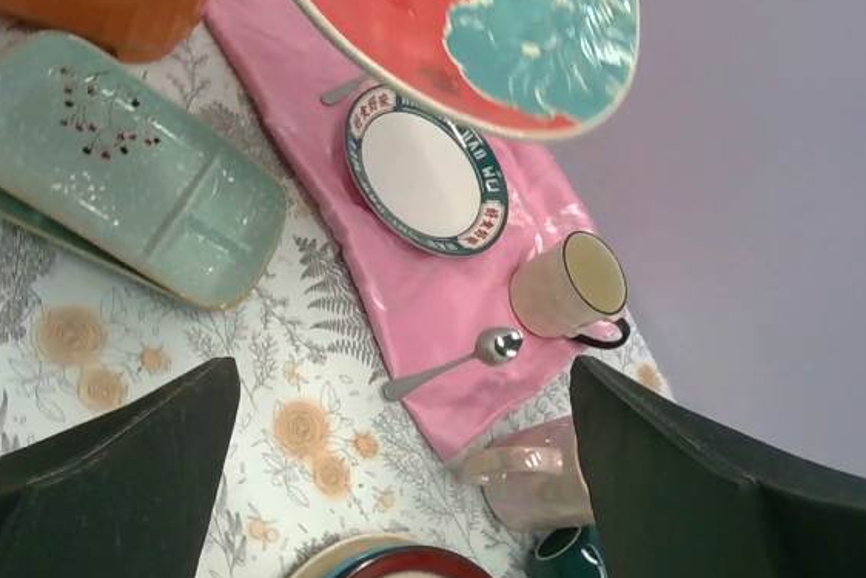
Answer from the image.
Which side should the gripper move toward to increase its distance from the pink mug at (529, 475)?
left

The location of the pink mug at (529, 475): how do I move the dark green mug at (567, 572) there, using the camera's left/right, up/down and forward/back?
3.3 centimeters left; 8.1 centimeters up; 1.2 centimeters back

